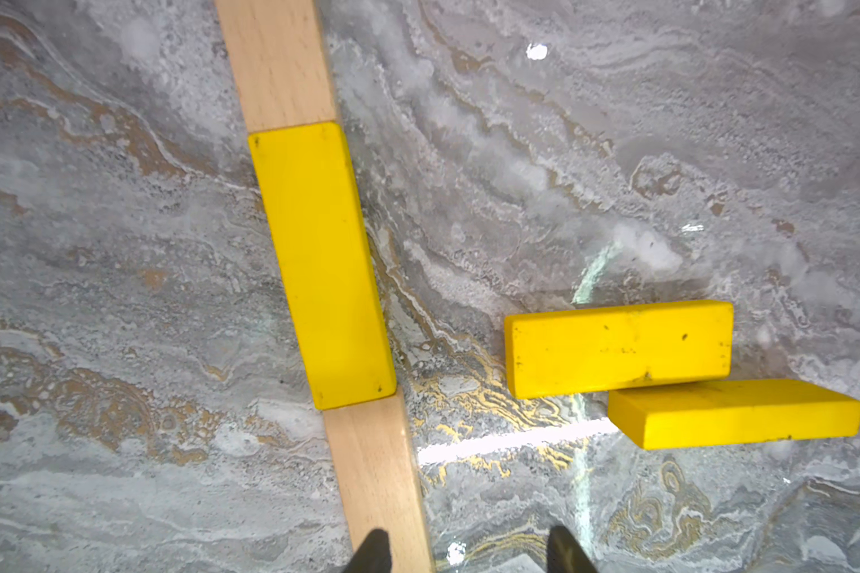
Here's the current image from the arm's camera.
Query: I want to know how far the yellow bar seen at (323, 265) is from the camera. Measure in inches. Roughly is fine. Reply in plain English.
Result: The camera is separated from the yellow bar seen at (323, 265) by 5in.
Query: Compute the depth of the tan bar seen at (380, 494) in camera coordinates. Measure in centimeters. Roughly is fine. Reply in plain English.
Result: The tan bar seen at (380, 494) appears at a camera distance of 15cm.
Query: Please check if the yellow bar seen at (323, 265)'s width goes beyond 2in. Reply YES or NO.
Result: NO
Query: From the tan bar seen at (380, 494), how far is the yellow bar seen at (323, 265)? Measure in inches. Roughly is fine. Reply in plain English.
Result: A straight line from the tan bar seen at (380, 494) to the yellow bar seen at (323, 265) would be 3in long.
